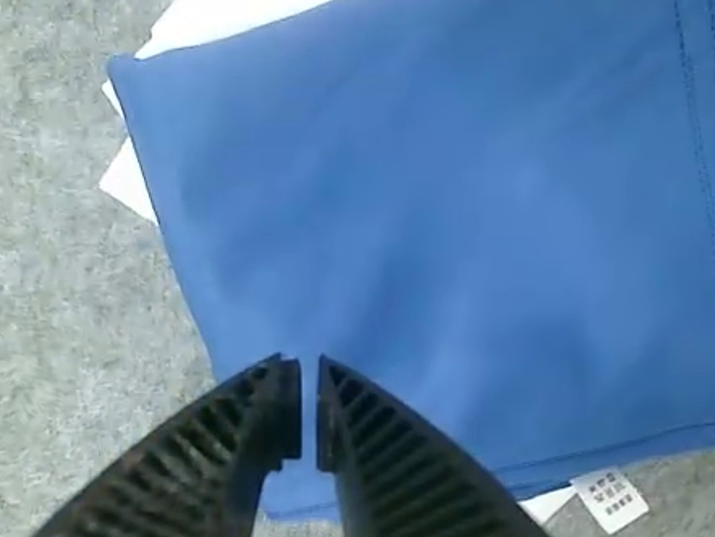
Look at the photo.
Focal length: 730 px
How far away does the spot at pixel x=209, y=466 sit from the point where this was shot? Answer in millimeters. No need to be exact.
101 mm or so.
Find the distance between the spot at pixel x=316, y=0 and the camera. Answer in millimeters. No need to be exact.
About 212 mm.
need distance the spot at pixel x=678, y=283 to the spot at pixel x=316, y=0
Answer in millimeters. No need to be exact.
Close to 125 mm.
Give me the depth of the spot at pixel x=702, y=511. Answer in millimeters. No need to be exact.
Looks like 250 mm.
What depth would a depth sensor at the camera report for the spot at pixel x=455, y=390? Answer in millimeters. No need to be exact.
The depth is 195 mm.
the depth at the spot at pixel x=547, y=154? Answer in millimeters. No need to be exact.
The camera is 183 mm from the spot at pixel x=547, y=154.
camera to the spot at pixel x=678, y=283 distance pls
Answer in millimeters. No need to be exact.
The spot at pixel x=678, y=283 sits about 186 mm away.
